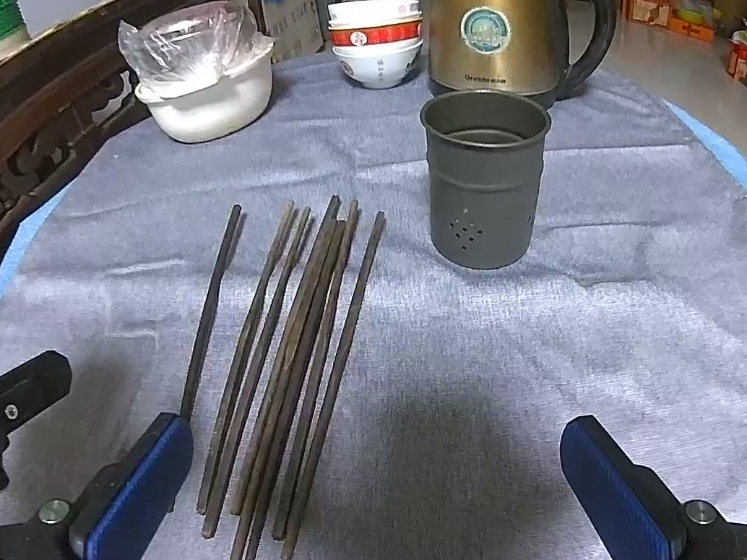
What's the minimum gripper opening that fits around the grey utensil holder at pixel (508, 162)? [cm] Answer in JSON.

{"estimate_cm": 6.9}

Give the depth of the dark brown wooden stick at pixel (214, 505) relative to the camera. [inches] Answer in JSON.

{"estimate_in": 8.1}

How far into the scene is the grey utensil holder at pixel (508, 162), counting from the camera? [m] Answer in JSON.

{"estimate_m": 0.236}

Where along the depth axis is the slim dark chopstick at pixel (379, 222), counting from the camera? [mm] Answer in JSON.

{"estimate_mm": 341}

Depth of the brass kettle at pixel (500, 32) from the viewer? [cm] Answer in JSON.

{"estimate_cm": 38.0}

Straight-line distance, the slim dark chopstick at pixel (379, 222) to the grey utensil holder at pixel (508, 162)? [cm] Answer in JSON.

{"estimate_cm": 12.9}

